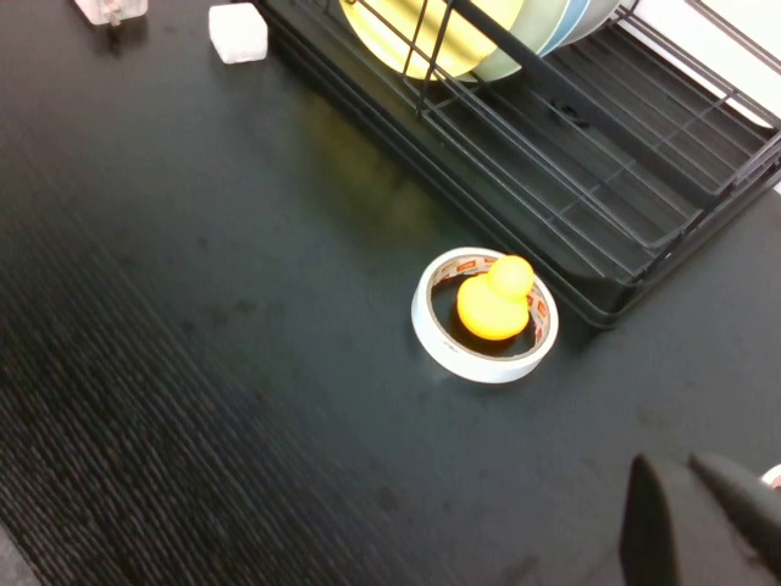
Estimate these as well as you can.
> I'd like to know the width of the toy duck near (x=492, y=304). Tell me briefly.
The real width of the toy duck near (x=492, y=304) is roughly 4.3 cm.
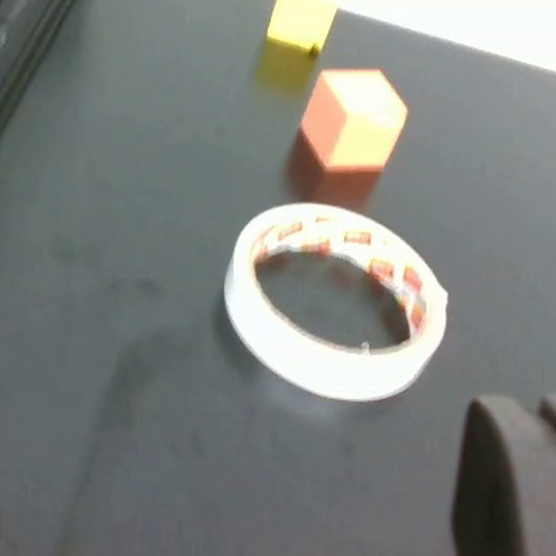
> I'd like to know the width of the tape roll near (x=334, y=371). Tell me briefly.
The real width of the tape roll near (x=334, y=371) is roughly 9.0 cm.
